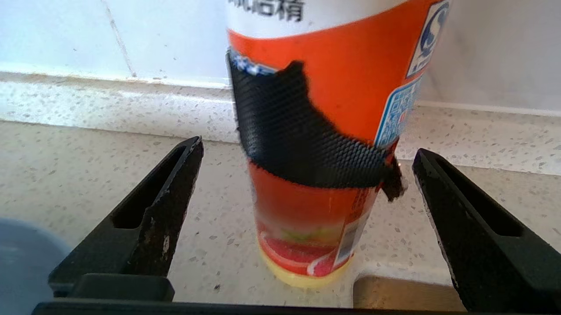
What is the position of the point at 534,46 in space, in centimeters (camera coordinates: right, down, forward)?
(13.9, -6.3, 15.7)

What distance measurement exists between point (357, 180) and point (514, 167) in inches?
7.62

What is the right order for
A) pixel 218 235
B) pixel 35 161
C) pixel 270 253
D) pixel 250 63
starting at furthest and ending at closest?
pixel 35 161 → pixel 218 235 → pixel 270 253 → pixel 250 63

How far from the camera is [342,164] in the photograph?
0.247 ft

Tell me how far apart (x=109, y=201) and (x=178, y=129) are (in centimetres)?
7.2

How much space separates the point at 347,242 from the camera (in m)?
0.114

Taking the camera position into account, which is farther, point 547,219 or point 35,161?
point 35,161

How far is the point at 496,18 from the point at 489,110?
6.1 centimetres

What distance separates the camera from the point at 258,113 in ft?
0.240

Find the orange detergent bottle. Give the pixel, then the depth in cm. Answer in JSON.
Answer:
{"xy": [324, 109], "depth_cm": 6.5}

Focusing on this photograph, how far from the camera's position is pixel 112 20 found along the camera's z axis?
0.186 metres

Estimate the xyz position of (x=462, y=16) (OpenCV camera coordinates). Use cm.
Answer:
(9.6, -7.7, 15.1)

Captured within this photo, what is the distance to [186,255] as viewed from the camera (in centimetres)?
16.1

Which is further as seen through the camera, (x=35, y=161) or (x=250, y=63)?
(x=35, y=161)

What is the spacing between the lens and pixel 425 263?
158mm

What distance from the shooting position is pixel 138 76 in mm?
216

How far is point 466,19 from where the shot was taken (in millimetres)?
152
